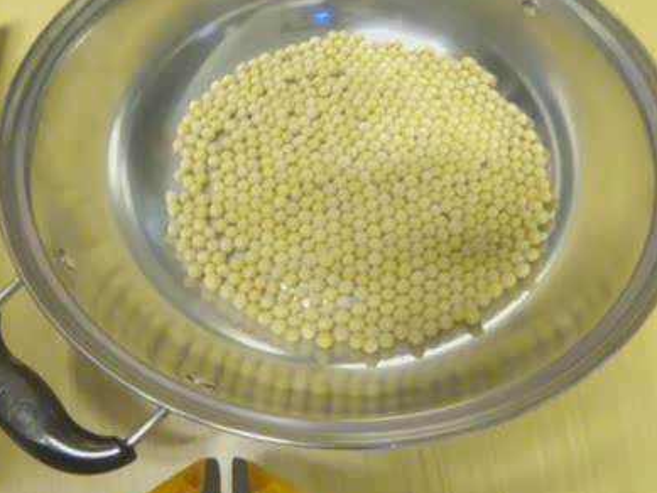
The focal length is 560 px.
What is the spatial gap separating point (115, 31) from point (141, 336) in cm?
16.9

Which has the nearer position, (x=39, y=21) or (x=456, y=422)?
(x=456, y=422)

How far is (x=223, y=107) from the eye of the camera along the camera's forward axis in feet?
0.864

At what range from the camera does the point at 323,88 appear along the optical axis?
26.6 centimetres

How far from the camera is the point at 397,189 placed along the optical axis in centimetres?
24.4

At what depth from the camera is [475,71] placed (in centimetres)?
26.4

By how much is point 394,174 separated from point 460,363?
0.331 feet

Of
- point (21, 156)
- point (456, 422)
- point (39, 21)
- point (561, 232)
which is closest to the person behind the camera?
point (456, 422)

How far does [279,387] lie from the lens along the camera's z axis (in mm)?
187

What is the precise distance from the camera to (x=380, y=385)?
195 millimetres

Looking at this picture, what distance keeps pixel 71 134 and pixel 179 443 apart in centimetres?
16.0

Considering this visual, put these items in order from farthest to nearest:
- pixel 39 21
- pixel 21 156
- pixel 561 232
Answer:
pixel 39 21
pixel 561 232
pixel 21 156

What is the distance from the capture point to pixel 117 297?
0.638 feet

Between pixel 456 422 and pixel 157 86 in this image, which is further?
pixel 157 86

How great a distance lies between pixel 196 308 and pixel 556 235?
0.160 metres

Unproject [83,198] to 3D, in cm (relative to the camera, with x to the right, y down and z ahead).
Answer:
(-10.3, -2.4, 21.4)

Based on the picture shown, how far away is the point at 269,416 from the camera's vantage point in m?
0.161

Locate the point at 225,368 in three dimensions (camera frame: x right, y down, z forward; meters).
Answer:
(-0.037, 0.051, 0.191)

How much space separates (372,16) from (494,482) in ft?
0.860

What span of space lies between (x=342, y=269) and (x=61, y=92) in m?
0.154

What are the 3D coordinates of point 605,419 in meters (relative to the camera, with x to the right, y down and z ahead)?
(0.125, 0.084, 0.206)

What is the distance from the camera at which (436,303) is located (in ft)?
0.725

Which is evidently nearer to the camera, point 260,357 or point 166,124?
point 260,357
